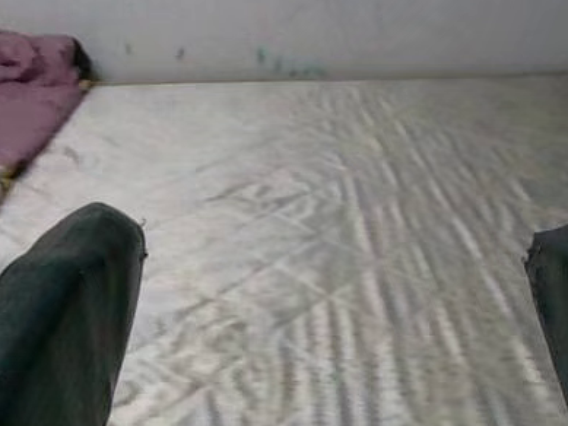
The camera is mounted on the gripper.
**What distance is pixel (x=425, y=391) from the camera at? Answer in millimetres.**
Looks like 595 millimetres.

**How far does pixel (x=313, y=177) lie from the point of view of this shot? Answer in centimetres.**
I'd say 97.9 centimetres.

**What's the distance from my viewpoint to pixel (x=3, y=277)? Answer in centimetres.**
It's about 7.2 centimetres away.

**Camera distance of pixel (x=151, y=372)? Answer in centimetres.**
Roughly 62.8 centimetres.

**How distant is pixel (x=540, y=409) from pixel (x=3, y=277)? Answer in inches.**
About 23.8 inches, straight-line.

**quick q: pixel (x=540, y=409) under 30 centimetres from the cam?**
Nope.

